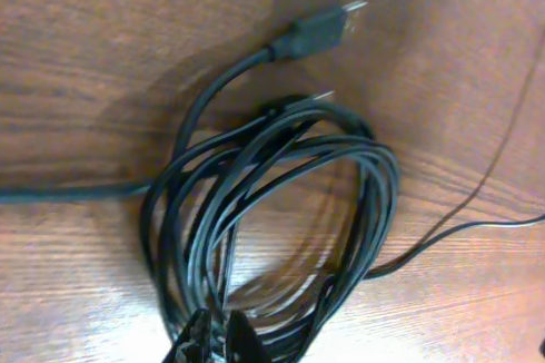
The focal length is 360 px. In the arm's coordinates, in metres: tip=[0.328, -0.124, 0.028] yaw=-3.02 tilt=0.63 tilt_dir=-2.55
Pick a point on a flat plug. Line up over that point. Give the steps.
Flat plug: at (317, 31)
Going straight down, the gripper lands at: (165, 279)
Error right in the image ≈ 0.062 m
Error up in the image ≈ 0.089 m
Image right, in the arm's axes = (cos(yaw), sin(yaw)) = (cos(-3.02), sin(-3.02)) = (-0.993, -0.121)
Image up, in the arm's axes = (-sin(yaw), cos(yaw)) = (0.121, -0.993)
Move = error right · image right + error up · image up = 0.062 · (-0.993, -0.121) + 0.089 · (0.121, -0.993) = (-0.051, -0.096) m
New position = tip + move = (0.328, -0.124) + (-0.051, -0.096) = (0.277, -0.220) m
Distance to move = √((-0.051)² + (-0.096)²) = 0.109 m
Lined up before moving (within 0.02 m)? 0.109 ≥ 0.02, so no
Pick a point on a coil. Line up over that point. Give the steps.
Coil: at (177, 233)
Going straight down, the gripper lands at: (165, 279)
Error right in the image ≈ 0.004 m
Error up in the image ≈ 0.017 m
Image right, in the arm's axes = (cos(yaw), sin(yaw)) = (cos(-3.02), sin(-3.02)) = (-0.993, -0.121)
Image up, in the arm's axes = (-sin(yaw), cos(yaw)) = (0.121, -0.993)
Move = error right · image right + error up · image up = 0.004 · (-0.993, -0.121) + 0.017 · (0.121, -0.993) = (-0.002, -0.017) m
New position = tip + move = (0.328, -0.124) + (-0.002, -0.017) = (0.326, -0.141) m
Distance to move = √((-0.002)² + (-0.017)²) = 0.017 m
Lined up before moving (within 0.02 m)? 0.017 < 0.02, so yes
